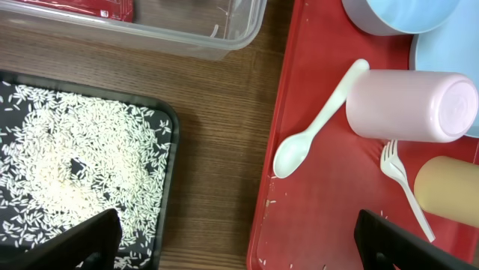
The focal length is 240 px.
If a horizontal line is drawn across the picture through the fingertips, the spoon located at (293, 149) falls above it.
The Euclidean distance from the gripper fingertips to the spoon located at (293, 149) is 7 inches.
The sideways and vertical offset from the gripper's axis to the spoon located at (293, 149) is 2 inches right and 2 inches down.
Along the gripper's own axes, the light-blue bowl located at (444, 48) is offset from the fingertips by 10 inches right, 2 inches up and 9 inches forward.
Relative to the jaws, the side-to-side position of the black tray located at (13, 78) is 8 inches left.
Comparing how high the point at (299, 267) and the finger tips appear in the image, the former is lower.
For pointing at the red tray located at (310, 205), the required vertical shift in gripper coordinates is down.
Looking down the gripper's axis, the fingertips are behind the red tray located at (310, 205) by 6 inches.
